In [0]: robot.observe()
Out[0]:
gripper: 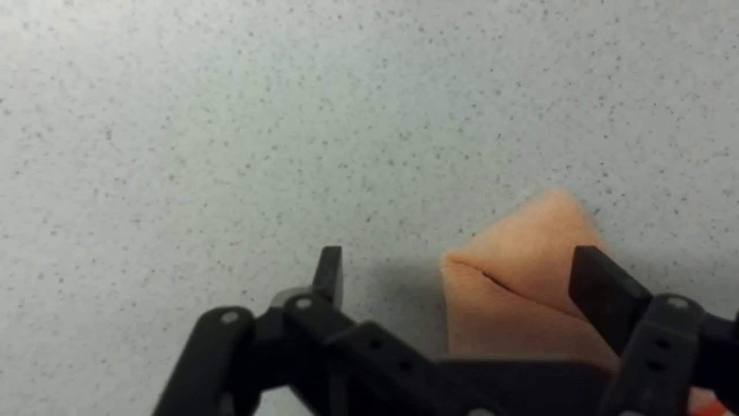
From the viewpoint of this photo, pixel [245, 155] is 19.4 cm away.
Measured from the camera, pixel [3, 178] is 19.6 cm away.
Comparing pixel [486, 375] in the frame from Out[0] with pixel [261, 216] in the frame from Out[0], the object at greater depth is pixel [261, 216] in the frame from Out[0].
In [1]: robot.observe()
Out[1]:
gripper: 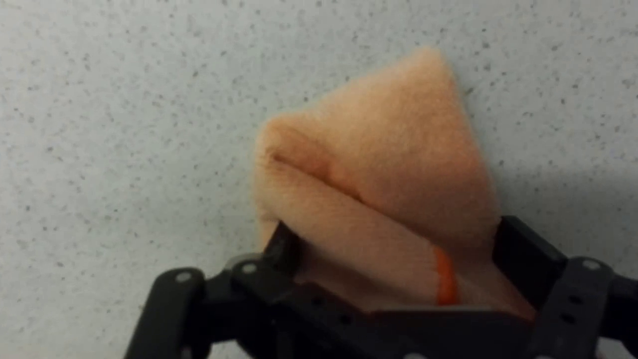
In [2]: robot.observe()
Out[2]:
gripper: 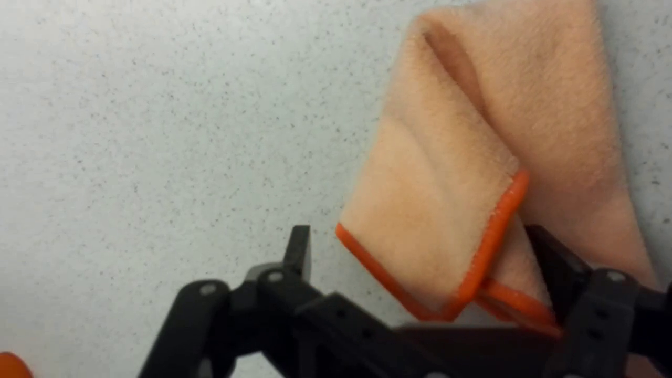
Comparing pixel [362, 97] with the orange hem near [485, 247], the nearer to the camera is the orange hem near [485, 247].
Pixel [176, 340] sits 8.9 cm from the camera.
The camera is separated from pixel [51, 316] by 31.2 cm.
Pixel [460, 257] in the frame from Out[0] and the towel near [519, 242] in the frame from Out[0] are 2.7 cm apart.
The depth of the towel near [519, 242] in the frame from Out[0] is 19.3 cm.
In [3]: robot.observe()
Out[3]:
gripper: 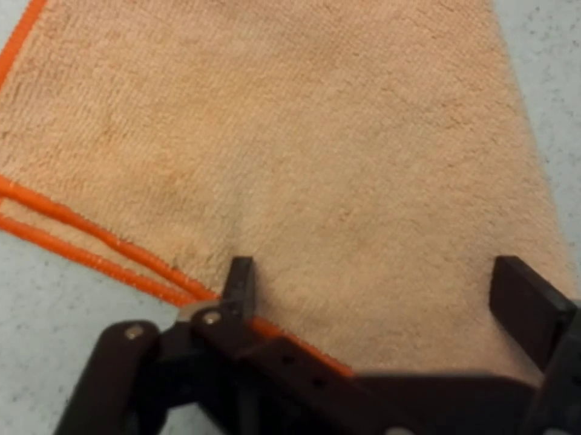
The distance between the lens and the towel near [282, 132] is 15.7 cm.
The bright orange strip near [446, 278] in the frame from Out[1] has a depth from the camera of 14.5 cm.
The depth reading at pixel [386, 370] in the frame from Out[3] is 16.4 cm.
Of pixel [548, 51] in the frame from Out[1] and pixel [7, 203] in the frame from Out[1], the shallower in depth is pixel [548, 51] in the frame from Out[1].
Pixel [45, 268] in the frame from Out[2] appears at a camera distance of 30.2 cm.
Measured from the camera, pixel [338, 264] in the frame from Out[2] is 22.0 cm away.
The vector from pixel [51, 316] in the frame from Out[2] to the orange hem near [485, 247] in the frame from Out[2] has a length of 34.2 cm.
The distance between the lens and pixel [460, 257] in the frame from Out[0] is 19.9 cm.
